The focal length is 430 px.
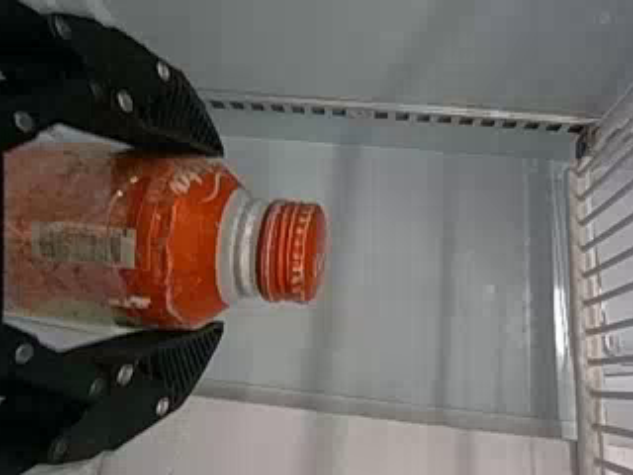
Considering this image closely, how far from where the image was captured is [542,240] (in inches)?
11.05

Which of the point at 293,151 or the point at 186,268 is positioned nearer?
the point at 186,268

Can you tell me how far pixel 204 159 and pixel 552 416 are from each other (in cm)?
24.6

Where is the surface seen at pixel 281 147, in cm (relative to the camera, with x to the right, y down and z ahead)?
(-2.5, -6.7, 32.6)

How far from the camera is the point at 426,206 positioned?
29.9 cm

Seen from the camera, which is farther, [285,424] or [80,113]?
[285,424]

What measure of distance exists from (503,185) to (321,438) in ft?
0.679

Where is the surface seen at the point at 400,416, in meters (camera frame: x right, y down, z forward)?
(0.052, 0.110, 0.260)

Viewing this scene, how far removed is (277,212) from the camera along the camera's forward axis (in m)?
0.149

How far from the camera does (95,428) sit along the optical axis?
0.115 metres

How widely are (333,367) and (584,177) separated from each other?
0.202m

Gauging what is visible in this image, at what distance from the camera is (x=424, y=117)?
28.0cm

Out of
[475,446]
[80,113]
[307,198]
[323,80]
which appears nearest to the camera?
[80,113]

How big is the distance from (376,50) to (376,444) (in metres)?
0.221

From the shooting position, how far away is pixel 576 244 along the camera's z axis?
9.85 inches

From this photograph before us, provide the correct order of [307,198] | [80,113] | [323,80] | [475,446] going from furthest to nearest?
[307,198] > [323,80] > [475,446] > [80,113]

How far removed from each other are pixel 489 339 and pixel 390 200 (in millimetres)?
115

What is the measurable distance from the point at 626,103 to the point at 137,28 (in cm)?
27.5

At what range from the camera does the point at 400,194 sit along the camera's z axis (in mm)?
305

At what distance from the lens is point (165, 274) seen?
0.447 ft

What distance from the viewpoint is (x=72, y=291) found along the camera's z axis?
14.5 cm

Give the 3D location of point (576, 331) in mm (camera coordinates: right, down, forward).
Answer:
(152, 55, 235)

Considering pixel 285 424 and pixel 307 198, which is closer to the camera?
pixel 285 424
